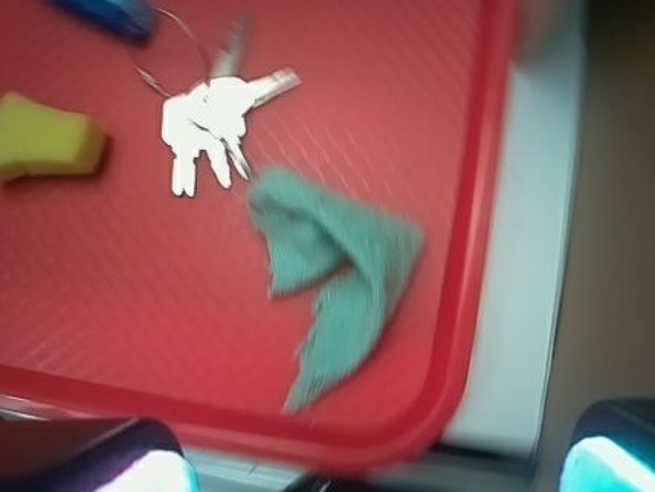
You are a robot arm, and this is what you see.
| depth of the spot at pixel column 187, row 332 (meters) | 0.274 |
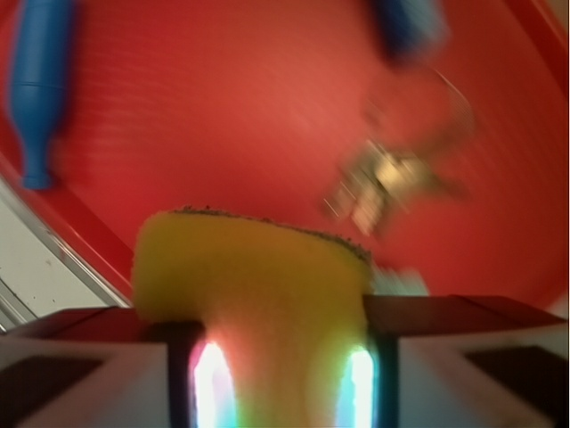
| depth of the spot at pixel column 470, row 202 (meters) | 0.180 |
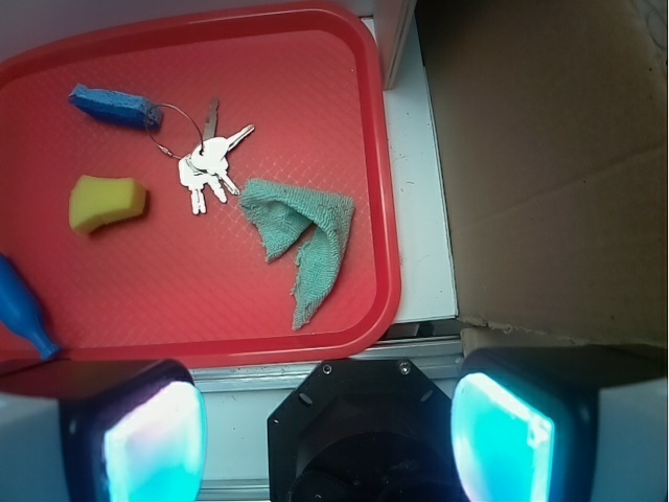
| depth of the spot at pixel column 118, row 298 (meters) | 0.295 |
